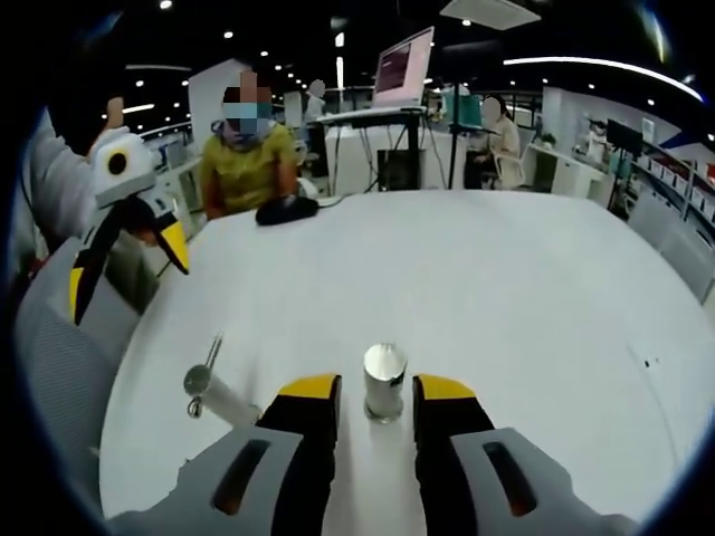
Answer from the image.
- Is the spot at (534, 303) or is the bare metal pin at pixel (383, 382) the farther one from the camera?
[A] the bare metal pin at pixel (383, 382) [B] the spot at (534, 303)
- B
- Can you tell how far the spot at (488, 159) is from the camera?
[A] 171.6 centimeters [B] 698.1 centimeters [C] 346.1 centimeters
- A
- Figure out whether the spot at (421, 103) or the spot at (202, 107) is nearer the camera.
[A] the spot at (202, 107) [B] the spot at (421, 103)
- B
